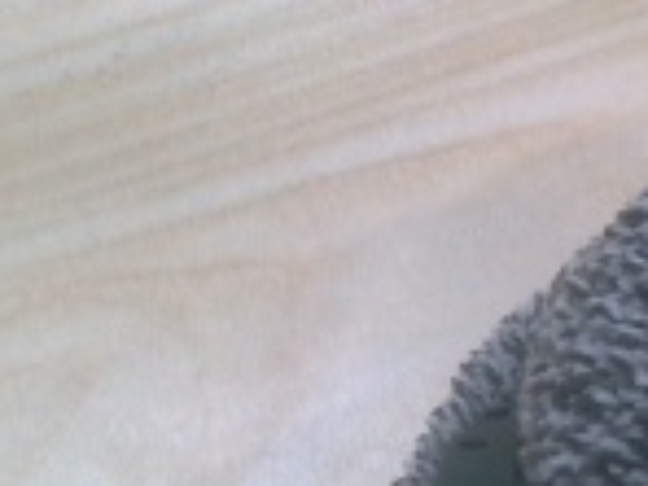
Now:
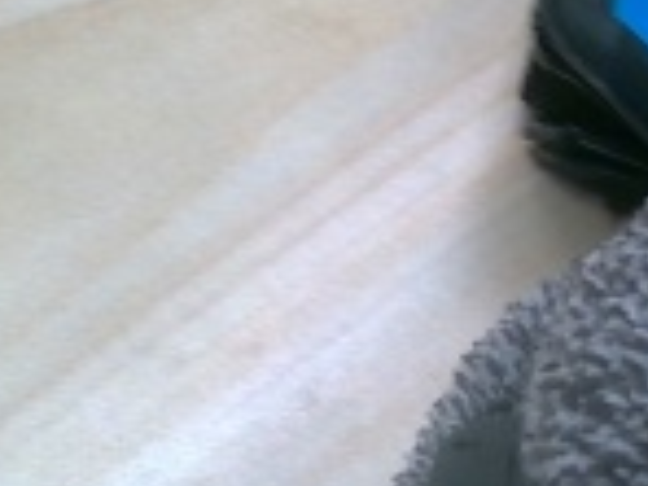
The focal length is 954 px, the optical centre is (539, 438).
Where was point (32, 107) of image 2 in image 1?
[363, 245]
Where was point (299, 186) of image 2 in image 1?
hidden
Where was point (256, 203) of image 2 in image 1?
hidden
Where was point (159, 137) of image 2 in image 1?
[476, 285]
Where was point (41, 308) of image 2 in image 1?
[359, 443]
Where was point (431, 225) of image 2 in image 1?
out of view
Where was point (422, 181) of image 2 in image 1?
out of view
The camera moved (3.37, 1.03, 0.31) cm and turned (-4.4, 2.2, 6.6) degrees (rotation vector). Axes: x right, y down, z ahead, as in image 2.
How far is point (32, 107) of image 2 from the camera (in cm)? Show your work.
In image 1: (363, 245)
Lens distortion: small
Corrected for the turn = (363, 245) rotated by (4.4, -2.2, -6.6) degrees = (295, 190)
Shift in x = 295 - 32 = 263 px
Pixels from centre = 295 - 539 = -244 px
Depth = (focal length * move right - pixels from centre * move ahead) / shift = (954 * 3.37 - (-244) * 0.31) / 263 = (3214.98 - (-75.64)) / 263 = 3290.62 / 263 = 12.5 cm
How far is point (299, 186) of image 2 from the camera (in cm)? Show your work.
In image 1: hidden, so can't triangulate
Depth by eye ≈ 12.8 cm
